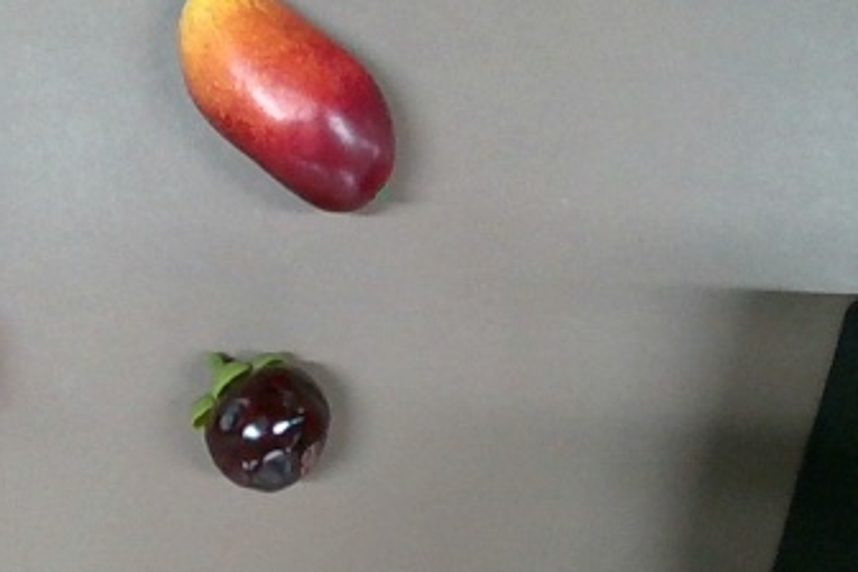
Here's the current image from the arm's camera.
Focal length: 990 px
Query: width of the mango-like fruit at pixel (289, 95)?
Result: 6 cm
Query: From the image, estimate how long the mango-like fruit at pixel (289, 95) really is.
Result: 12 cm
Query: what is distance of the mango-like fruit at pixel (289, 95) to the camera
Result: 42 cm
